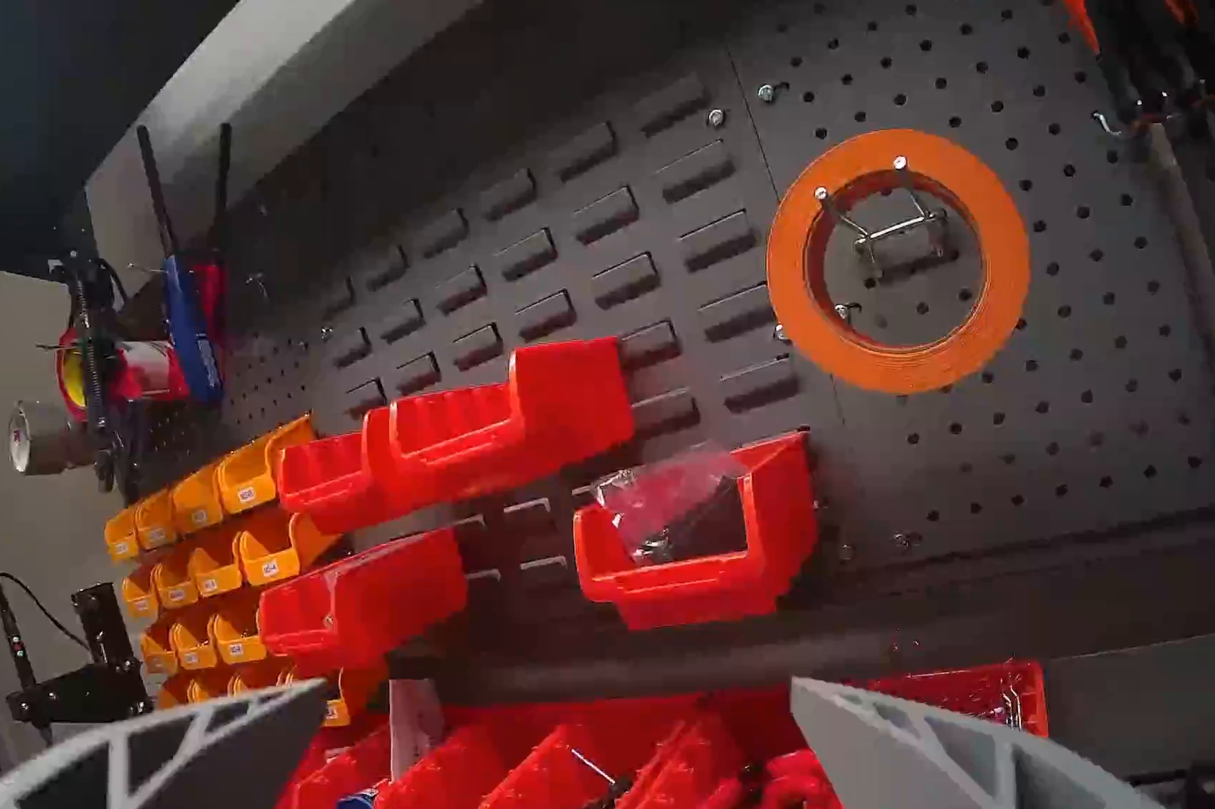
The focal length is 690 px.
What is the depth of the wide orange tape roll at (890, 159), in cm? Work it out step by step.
Actual size ≈ 11.6 cm
Edge pixels: (838, 144), (956, 380)
Apparent size = √((956 - 838)² + (380 - 144)²) = 264 px
Distance from the camera = focal length × actual size / apparent size = 690 × 11.6 / 264 = 30.3 cm
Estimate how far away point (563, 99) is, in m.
0.50
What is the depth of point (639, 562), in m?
0.38
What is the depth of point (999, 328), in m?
0.28
